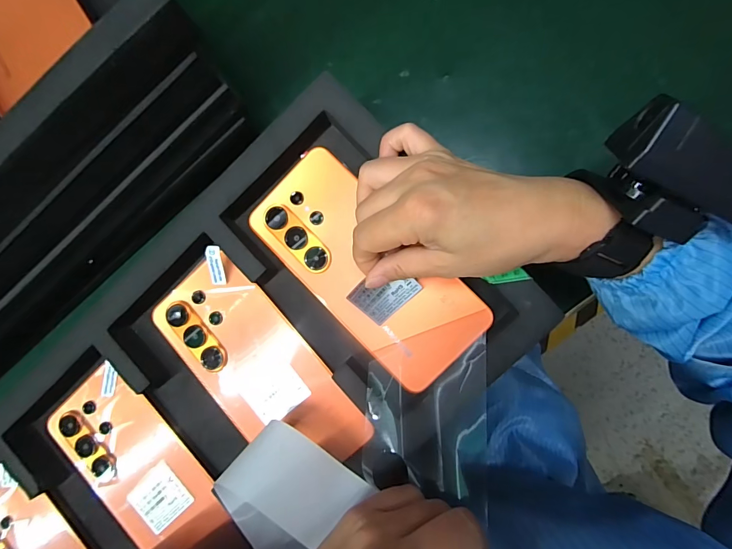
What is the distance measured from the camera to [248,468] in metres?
0.215

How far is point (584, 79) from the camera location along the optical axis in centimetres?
28.5

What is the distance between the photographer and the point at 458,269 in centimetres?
20.4

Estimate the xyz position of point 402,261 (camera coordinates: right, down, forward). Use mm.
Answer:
(21, -8, 220)

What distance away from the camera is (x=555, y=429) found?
0.390 m

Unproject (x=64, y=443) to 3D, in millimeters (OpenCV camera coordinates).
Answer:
(-225, 126, 279)

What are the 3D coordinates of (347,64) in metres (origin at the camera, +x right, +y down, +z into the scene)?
(-0.015, -0.175, 0.312)

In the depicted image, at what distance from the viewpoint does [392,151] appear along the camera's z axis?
22.9cm

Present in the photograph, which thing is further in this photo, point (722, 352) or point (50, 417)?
point (50, 417)

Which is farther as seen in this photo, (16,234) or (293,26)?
(293,26)

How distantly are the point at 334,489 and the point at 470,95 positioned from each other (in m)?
0.302

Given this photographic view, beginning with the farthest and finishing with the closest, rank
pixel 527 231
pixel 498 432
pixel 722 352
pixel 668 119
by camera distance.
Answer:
pixel 498 432, pixel 722 352, pixel 527 231, pixel 668 119

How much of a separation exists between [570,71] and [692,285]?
19.2 cm

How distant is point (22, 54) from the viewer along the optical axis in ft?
0.726

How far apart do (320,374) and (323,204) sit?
11.8cm

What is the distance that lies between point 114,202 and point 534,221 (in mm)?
278

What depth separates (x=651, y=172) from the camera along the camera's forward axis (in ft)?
0.524

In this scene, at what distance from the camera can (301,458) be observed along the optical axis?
0.742 feet

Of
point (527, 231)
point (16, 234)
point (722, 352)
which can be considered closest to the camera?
point (527, 231)

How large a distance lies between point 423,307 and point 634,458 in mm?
1020

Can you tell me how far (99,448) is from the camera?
0.278 meters

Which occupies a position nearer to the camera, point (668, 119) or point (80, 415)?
point (668, 119)

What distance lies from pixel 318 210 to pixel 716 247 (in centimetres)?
22.1
